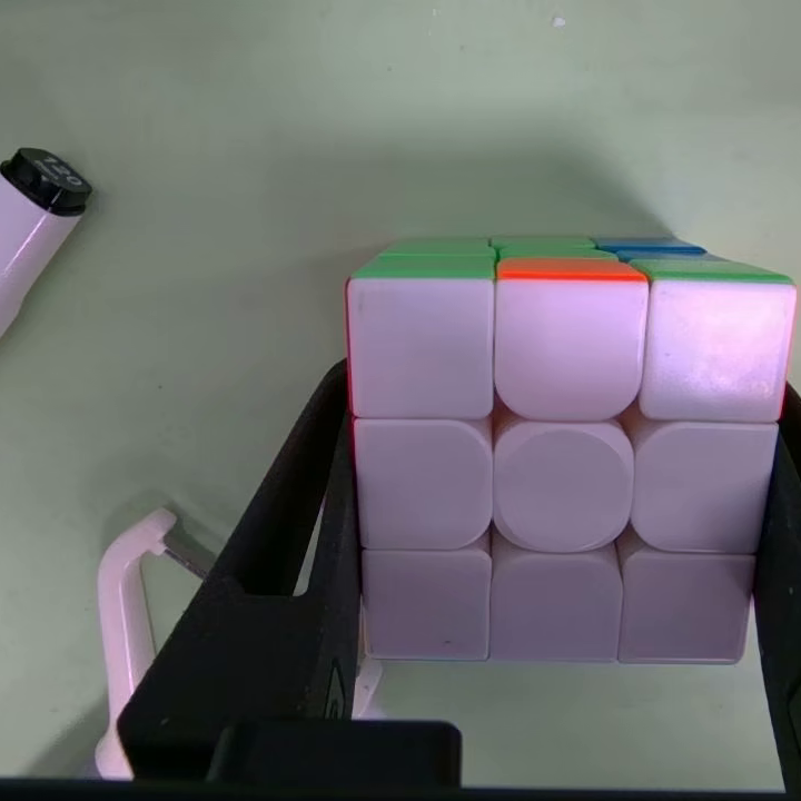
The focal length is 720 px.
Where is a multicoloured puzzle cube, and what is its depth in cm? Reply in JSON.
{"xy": [567, 359], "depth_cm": 9.8}
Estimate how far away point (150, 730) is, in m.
0.07
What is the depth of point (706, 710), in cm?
17.4
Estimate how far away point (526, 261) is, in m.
0.11
